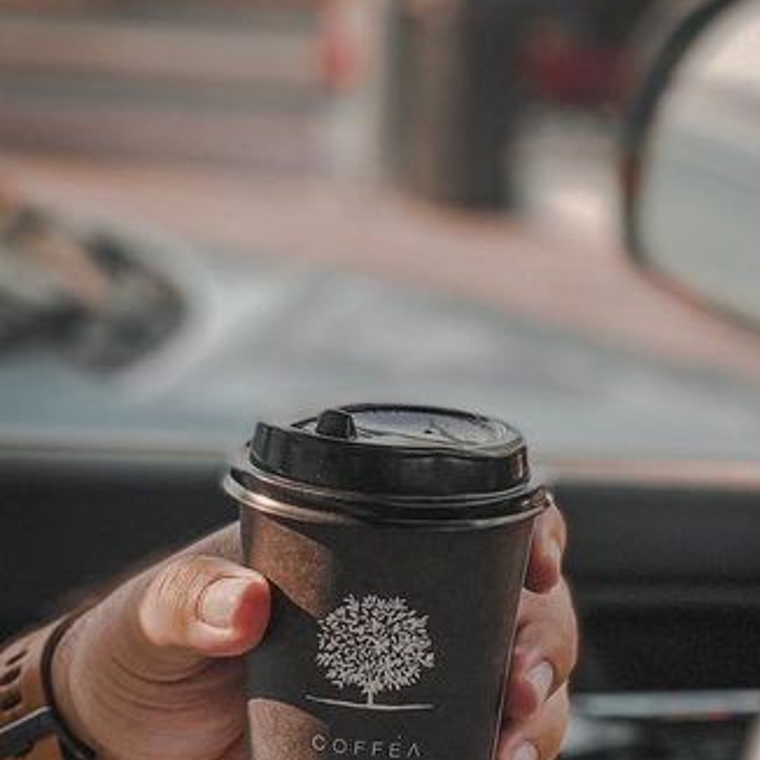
### Roughly how long would you say the black plastic lid @ (392,453) is? In inches, please. Leave out the unit.
2.8

### Guess how far the black plastic lid @ (392,453) is from the lens. In inches, please. Leave out the unit.
31.9

